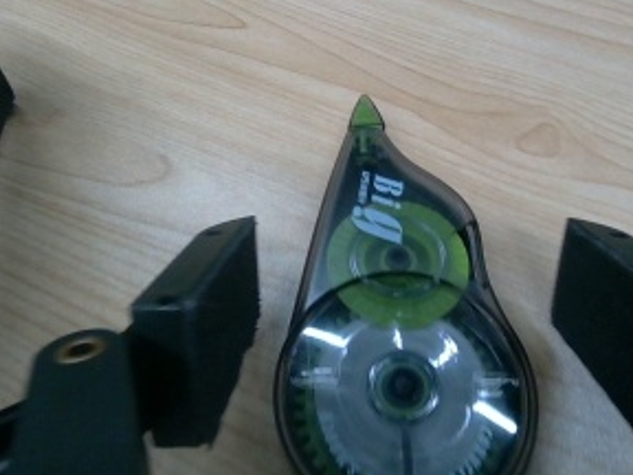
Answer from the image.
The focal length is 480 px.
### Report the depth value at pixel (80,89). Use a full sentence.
From the look of it, pixel (80,89) is 0.153 meters from the camera.

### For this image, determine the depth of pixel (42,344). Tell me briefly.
In camera coordinates, pixel (42,344) has a depth of 0.111 meters.

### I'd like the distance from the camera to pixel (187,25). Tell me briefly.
The scene depth at pixel (187,25) is 0.168 meters.

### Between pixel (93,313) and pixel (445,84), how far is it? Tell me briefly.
Straight-line distance, pixel (445,84) to pixel (93,313): 0.118 meters.

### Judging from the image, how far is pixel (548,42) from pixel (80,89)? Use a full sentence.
Measured point to point, pixel (548,42) and pixel (80,89) are 0.154 meters apart.

